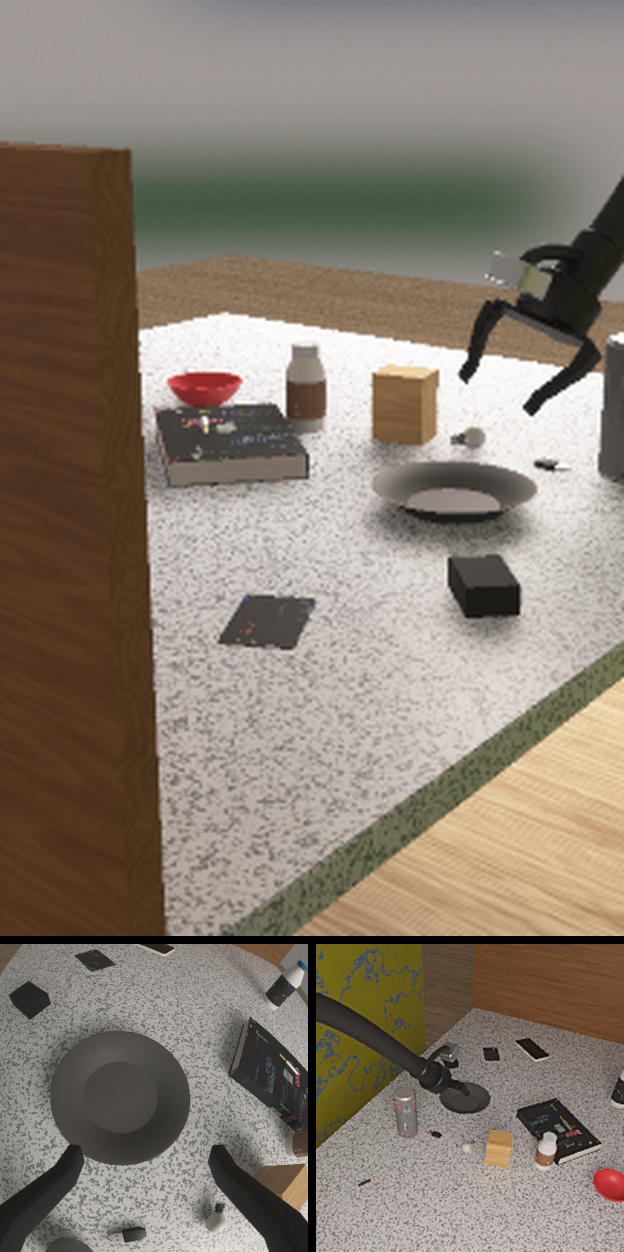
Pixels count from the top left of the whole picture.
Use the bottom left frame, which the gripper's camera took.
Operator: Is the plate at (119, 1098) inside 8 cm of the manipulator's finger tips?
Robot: no
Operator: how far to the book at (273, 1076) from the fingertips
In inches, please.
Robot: 9.6 in
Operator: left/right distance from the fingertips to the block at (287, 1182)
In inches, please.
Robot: right by 5.9 in
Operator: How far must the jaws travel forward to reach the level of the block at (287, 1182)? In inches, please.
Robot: 0.4 in
